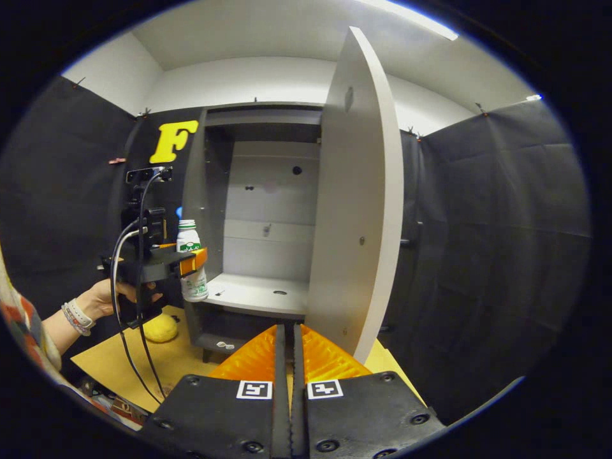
### What's the range from the camera to pixel (x=282, y=294) (cm)? No need to be exact. Number only.
57

### Find which of pixel (x=261, y=329) and the cabinet at pixel (x=261, y=191) lies farther from the camera.
cabinet at pixel (x=261, y=191)

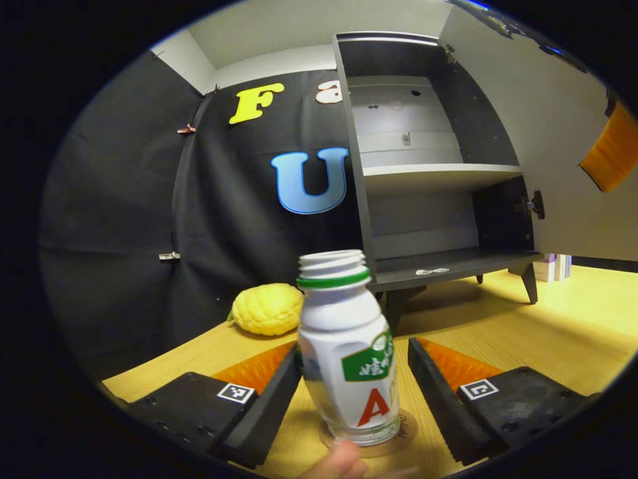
### What's the range from the camera to pixel (x=398, y=82) (cm)? No need to be exact. Number only.
57

### Find which of pixel (x=504, y=107) and pixel (x=180, y=214) lies farther from the camera.
pixel (x=180, y=214)

